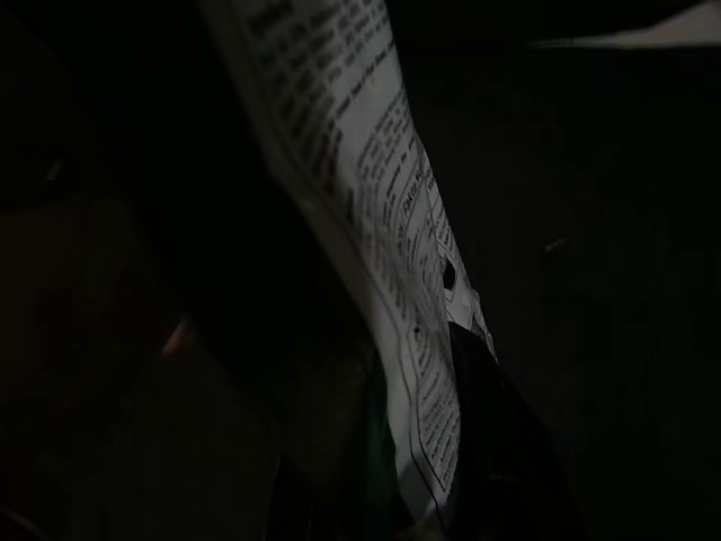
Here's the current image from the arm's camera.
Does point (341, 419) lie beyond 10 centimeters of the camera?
no
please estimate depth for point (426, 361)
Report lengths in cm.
around 6.3 centimeters
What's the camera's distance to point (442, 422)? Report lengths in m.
around 0.065 meters
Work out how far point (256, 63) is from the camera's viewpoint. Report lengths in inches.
around 1.9 inches
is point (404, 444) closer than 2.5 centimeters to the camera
no
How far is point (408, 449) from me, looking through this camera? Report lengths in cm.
around 6.1 centimeters
